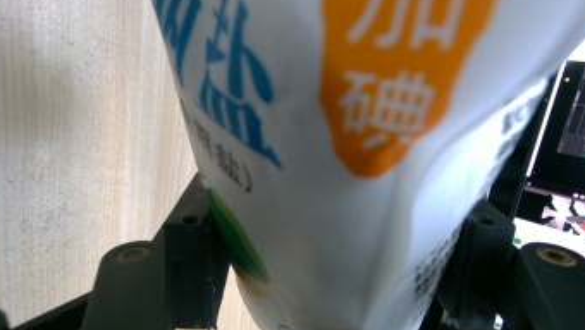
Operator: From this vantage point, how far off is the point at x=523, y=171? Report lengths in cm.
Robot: 194.2 cm
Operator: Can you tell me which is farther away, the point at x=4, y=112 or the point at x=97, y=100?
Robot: The point at x=97, y=100
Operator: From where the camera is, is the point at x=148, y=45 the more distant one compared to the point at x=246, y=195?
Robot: Yes
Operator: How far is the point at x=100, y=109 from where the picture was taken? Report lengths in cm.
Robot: 16.2 cm
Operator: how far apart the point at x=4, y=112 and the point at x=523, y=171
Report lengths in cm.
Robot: 223.0 cm
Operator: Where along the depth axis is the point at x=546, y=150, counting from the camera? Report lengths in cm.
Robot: 186.7 cm
